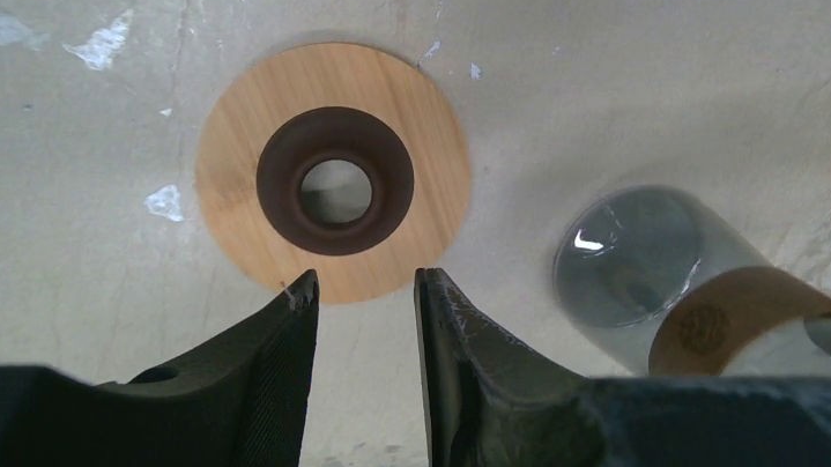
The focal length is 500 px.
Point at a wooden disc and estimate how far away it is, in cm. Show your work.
Pixel: (314, 78)
Endpoints: (200, 140), (467, 203)
Apparent size = sqrt((467 - 200)**2 + (203 - 140)**2) = 274 px
True size ~ 11.9 cm
Depth = focal length * true size / apparent size = 500 * 11.9 / 274 = 21.7 cm
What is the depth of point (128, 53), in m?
0.202
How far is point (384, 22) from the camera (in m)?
0.211
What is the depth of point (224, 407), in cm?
6.5
